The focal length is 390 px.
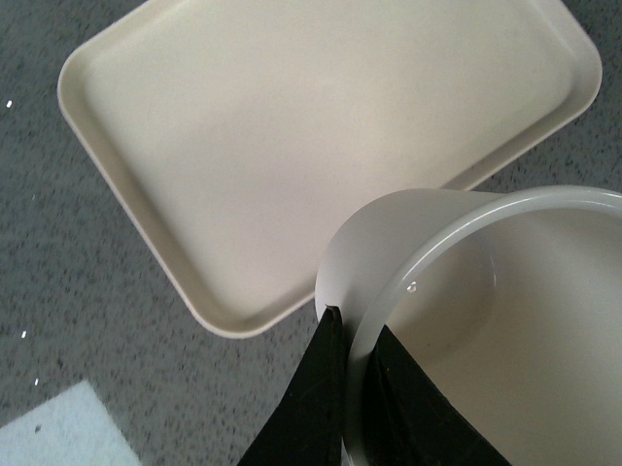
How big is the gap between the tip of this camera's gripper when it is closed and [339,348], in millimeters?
21

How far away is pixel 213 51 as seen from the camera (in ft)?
0.85

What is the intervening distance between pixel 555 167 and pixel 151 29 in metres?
0.28

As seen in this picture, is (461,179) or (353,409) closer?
(353,409)

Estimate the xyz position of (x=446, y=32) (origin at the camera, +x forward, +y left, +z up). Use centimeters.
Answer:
(25.6, -9.1, 13.7)

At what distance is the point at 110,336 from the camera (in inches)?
9.68

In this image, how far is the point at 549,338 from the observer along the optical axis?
14.0cm

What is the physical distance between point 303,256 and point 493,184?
130mm

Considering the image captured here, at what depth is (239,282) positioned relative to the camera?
0.25 m

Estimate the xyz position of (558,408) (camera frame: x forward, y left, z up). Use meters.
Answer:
(0.128, -0.083, -0.057)

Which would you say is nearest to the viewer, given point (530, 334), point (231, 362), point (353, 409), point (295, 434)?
point (295, 434)

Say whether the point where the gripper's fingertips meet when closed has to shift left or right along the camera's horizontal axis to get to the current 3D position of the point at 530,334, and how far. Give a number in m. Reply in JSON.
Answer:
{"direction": "right", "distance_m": 0.074}

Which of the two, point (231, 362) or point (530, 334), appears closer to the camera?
point (530, 334)

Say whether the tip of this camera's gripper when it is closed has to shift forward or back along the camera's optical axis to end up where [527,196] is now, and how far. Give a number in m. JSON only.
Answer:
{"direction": "back", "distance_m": 0.026}

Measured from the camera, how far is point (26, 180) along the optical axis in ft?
0.84

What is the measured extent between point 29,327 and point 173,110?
170 mm

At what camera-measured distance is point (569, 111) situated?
0.803 feet

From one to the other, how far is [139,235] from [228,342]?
0.296 feet

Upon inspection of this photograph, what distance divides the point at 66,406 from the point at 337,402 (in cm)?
25.0

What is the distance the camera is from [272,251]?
24.8 centimetres

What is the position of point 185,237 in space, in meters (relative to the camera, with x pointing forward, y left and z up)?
(0.251, 0.081, 0.001)

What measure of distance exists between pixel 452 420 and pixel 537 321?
0.336ft

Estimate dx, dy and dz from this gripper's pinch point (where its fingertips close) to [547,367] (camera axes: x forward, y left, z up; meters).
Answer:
(0.035, -0.076, -0.025)

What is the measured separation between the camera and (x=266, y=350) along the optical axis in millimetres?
243

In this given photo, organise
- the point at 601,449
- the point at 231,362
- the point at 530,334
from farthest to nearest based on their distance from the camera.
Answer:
1. the point at 231,362
2. the point at 530,334
3. the point at 601,449

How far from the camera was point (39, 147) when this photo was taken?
0.848 feet

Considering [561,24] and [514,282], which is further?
[561,24]
